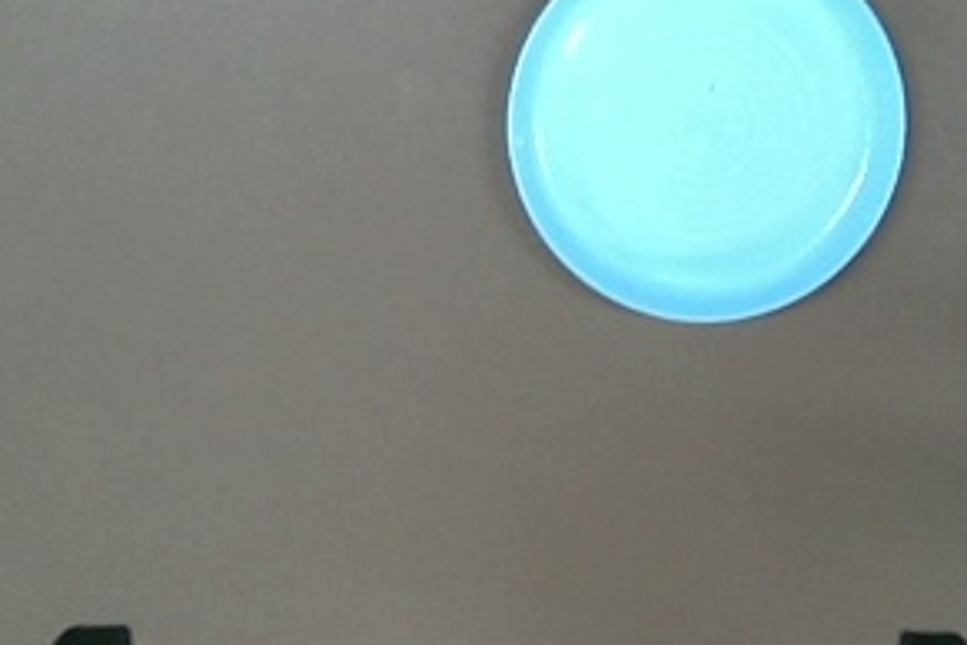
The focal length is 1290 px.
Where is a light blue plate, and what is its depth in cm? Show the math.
Location: (706, 88)
Opposite edges: (510, 123), (905, 123)
Apparent size = 905 - 510 = 395 px
Physical size: about 18.6 cm
Depth = focal length * physical size / apparent size = 1290 * 18.6 / 395 = 60.7 cm
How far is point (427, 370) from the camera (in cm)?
64.3
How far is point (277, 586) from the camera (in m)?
0.659
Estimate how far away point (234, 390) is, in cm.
64.9
